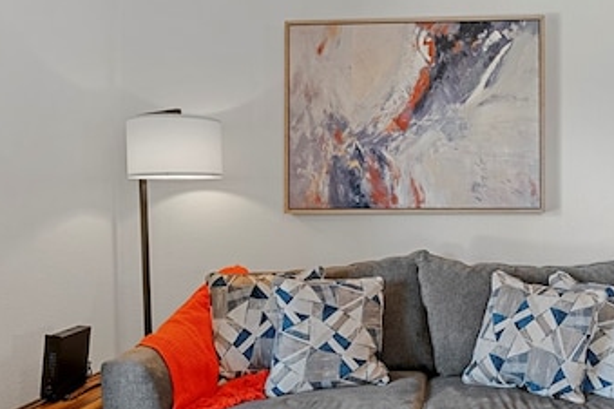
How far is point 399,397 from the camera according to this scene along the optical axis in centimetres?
228

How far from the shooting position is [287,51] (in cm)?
329

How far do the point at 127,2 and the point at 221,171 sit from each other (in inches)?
38.1

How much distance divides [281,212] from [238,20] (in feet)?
3.05

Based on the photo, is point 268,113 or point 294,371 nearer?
point 294,371

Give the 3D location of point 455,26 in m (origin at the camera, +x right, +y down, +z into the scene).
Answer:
(0.68, -0.82, 3.12)

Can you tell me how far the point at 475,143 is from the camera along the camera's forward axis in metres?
3.09

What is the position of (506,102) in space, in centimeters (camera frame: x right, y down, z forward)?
(91, -47, 306)

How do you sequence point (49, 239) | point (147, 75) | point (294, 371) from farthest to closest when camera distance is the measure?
point (147, 75), point (49, 239), point (294, 371)

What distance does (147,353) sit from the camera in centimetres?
232

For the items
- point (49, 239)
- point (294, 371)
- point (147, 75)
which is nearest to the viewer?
point (294, 371)

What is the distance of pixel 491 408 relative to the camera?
2.14 m

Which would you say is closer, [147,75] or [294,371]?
[294,371]

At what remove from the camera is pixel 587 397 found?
224 cm

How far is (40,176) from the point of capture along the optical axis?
2840mm

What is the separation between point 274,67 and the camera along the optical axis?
332 centimetres

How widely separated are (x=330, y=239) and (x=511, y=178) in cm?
89

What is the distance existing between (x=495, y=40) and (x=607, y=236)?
1.04 m

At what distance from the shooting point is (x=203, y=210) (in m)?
3.39

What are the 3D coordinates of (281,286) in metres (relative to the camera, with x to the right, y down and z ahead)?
(-0.09, 0.31, 2.61)

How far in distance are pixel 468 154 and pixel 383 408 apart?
1.36 meters

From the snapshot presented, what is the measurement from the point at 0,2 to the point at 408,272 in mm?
1769

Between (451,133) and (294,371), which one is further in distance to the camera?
(451,133)
